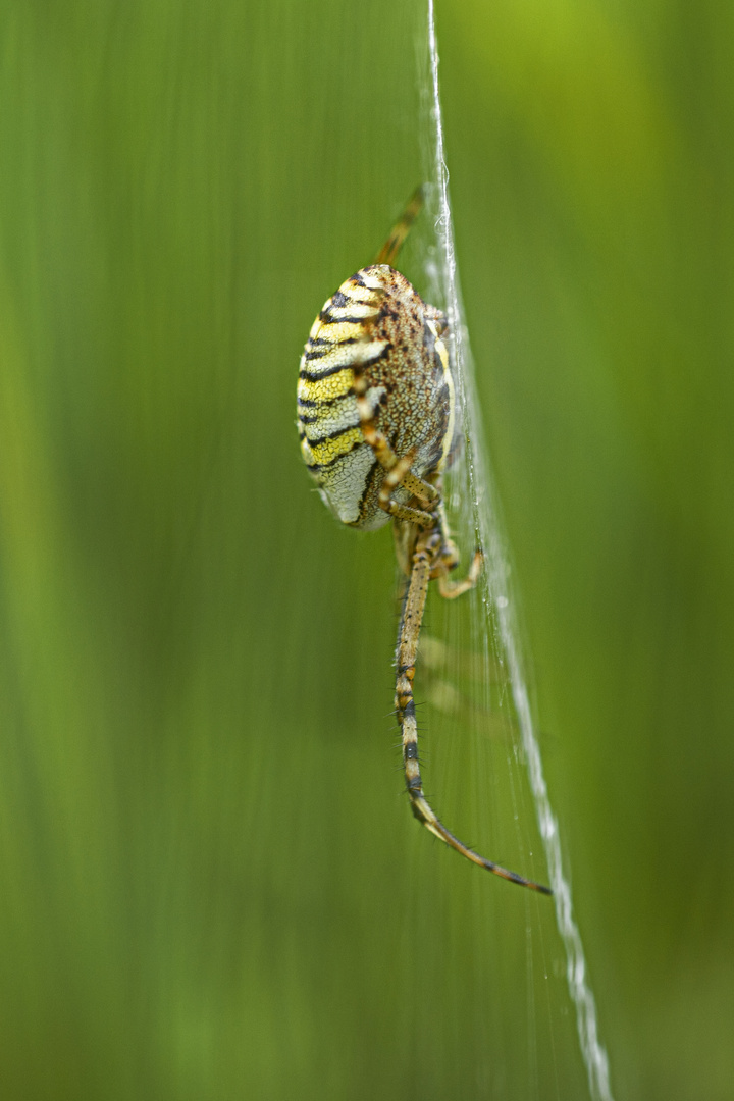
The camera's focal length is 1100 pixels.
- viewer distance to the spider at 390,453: 6 centimetres.
